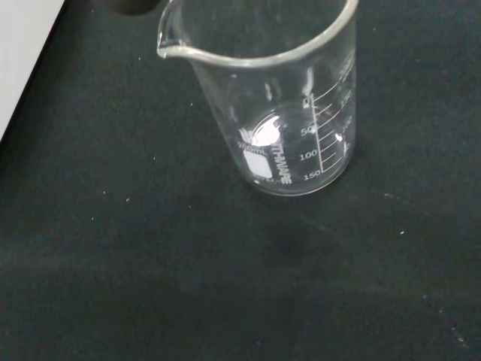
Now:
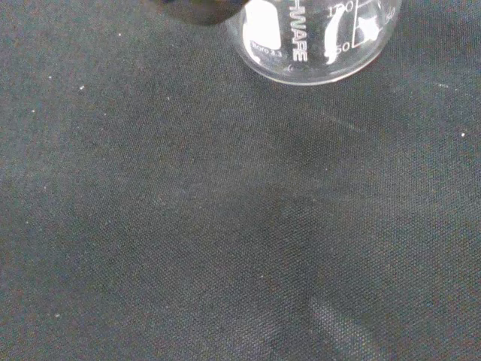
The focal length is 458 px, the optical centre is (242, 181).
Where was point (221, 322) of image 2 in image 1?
out of view
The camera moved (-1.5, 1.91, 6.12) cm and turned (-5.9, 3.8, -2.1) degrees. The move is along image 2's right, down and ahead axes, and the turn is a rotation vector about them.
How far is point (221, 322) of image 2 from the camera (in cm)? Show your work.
Same point in image 1: out of view, so can't triangulate
Depth by eye: about 13.9 cm
